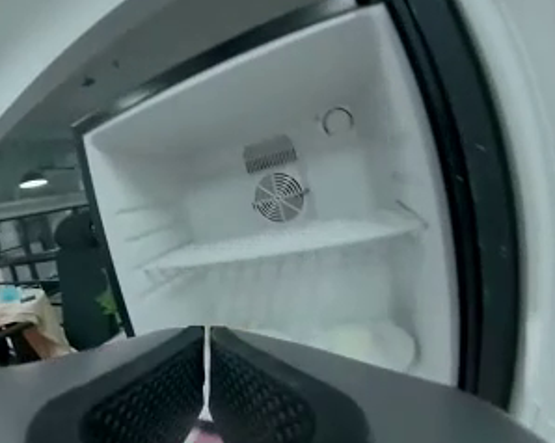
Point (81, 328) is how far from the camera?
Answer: 110.5 cm
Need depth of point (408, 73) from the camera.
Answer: 21.7 cm
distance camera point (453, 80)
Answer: 16.7 cm
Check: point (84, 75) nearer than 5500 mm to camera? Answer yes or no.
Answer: Yes
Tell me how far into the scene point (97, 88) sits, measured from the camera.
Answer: 302.5 cm
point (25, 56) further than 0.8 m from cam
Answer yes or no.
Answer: Yes
